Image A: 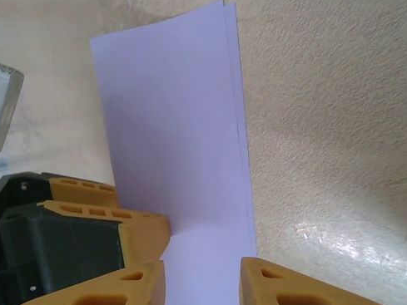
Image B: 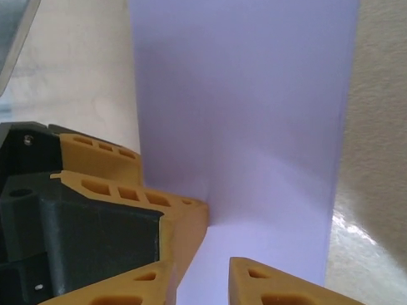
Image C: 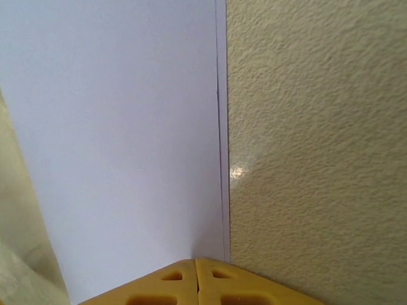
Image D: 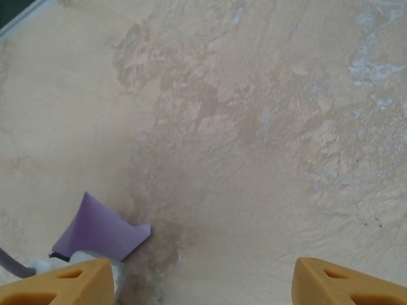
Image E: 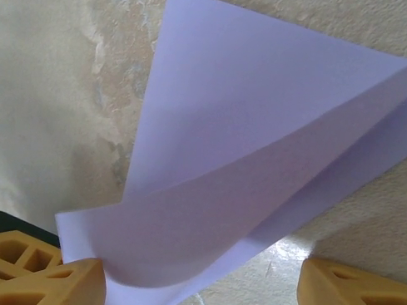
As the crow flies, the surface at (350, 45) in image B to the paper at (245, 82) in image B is 40 millimeters.
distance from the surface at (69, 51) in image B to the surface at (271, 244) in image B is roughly 223 millimeters
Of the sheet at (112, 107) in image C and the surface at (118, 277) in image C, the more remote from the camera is the surface at (118, 277) in image C.
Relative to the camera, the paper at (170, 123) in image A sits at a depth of 169 millimeters.
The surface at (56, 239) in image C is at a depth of 149 millimeters.
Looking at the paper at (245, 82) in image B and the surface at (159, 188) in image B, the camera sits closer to the paper at (245, 82) in image B.
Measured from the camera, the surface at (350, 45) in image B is 85 millimeters away.
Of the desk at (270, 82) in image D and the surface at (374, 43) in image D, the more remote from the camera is the desk at (270, 82) in image D.
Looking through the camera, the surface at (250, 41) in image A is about 118 millimeters away.
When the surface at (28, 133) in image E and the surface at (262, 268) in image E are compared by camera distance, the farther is the surface at (28, 133) in image E.
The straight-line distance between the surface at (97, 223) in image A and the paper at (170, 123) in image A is 61 millimeters.
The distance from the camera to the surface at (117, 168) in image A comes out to 206 millimeters.
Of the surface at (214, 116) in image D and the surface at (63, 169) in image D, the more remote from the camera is the surface at (63, 169) in image D.
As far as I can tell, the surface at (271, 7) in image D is 265 millimeters from the camera.
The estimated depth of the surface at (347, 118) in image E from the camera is 74 millimeters.
